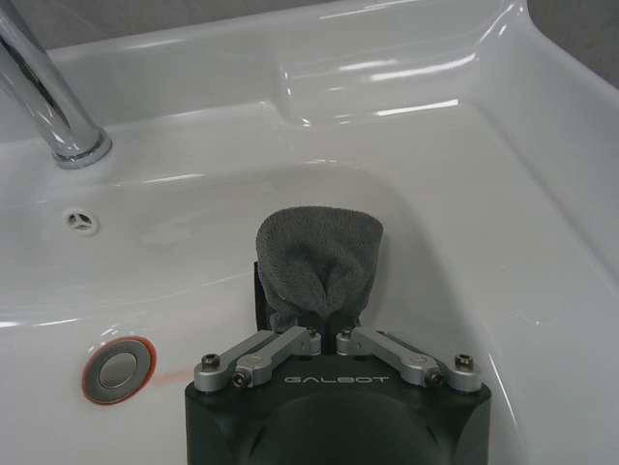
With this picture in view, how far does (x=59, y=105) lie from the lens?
0.968 feet

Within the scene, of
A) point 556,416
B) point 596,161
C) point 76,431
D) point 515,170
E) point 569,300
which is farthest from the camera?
point 76,431

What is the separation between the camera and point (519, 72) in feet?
0.946

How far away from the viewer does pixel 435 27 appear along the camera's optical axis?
0.320 metres

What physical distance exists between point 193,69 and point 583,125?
30.5 centimetres

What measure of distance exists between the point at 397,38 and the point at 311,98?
0.089m

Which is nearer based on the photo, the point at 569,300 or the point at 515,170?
the point at 569,300

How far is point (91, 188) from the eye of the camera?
12.33 inches

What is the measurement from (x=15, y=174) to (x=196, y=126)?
0.166 metres

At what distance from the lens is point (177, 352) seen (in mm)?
341

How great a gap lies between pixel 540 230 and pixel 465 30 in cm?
19.5

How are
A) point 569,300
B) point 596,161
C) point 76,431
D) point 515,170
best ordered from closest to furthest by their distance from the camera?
point 569,300 → point 596,161 → point 515,170 → point 76,431

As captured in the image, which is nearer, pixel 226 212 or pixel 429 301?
pixel 429 301

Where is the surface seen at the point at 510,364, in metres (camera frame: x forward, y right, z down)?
(0.177, 0.097, 0.062)

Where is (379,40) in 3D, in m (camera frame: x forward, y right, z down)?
(0.325, 0.065, -0.168)

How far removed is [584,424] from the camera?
156 mm

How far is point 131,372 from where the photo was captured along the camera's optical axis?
0.337 meters

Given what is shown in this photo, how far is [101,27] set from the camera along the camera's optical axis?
0.326 meters

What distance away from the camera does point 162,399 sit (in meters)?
0.318

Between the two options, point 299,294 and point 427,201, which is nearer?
point 299,294

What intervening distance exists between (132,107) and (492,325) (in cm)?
34.5

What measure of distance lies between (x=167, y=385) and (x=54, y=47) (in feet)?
1.031

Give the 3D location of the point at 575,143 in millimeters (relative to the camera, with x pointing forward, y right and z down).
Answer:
(237, 173, -58)
